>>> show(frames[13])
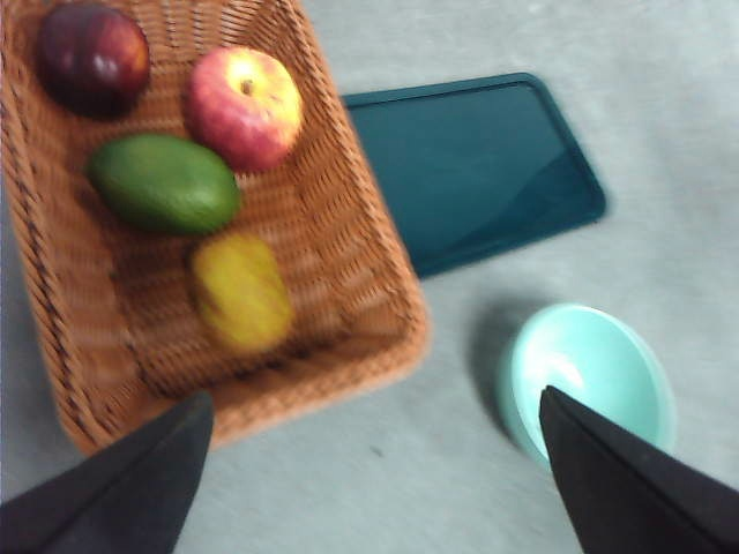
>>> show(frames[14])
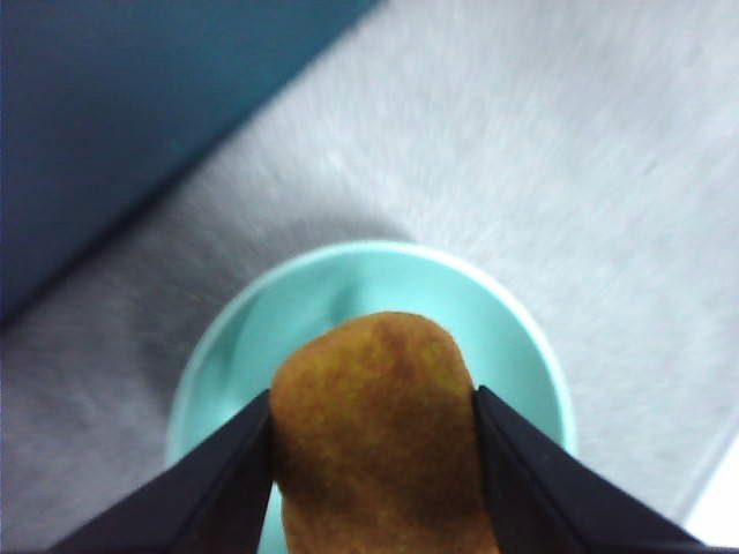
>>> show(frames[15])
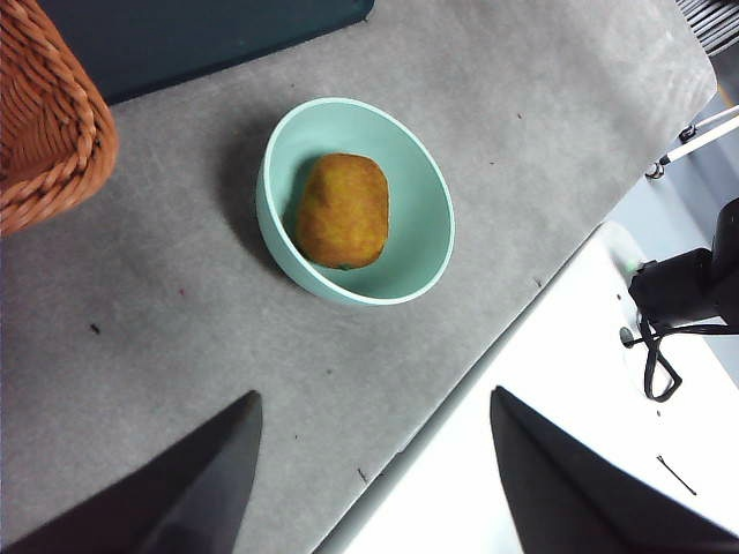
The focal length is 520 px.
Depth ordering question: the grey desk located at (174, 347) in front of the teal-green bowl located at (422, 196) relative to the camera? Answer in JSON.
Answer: {"estimate": true}
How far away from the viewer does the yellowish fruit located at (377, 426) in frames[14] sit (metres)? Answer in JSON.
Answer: {"estimate_m": 0.101}
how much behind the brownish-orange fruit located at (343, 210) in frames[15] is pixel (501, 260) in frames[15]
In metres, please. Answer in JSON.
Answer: {"estimate_m": 0.123}
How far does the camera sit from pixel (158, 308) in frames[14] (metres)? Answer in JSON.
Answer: {"estimate_m": 0.204}
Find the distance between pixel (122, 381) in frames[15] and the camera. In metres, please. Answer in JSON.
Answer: {"estimate_m": 0.246}
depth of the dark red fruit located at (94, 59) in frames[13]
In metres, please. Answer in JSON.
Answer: {"estimate_m": 0.302}
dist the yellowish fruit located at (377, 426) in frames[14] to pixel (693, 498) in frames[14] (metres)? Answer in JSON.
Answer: {"estimate_m": 0.206}
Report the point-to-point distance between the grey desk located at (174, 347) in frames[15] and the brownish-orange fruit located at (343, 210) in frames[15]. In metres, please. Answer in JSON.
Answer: {"estimate_m": 0.113}
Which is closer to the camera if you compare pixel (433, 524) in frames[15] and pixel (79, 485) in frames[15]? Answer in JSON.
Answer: {"estimate": "pixel (79, 485) in frames[15]"}
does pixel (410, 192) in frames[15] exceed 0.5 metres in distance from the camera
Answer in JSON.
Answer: {"estimate": false}
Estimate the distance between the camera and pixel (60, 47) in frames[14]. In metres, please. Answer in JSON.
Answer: {"estimate_m": 0.212}
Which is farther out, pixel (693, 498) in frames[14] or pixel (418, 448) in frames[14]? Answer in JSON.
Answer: {"estimate": "pixel (693, 498) in frames[14]"}
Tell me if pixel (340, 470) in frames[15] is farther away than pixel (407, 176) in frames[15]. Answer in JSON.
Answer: {"estimate": false}
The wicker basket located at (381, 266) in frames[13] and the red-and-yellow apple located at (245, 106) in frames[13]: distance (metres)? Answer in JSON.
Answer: {"estimate_m": 0.125}
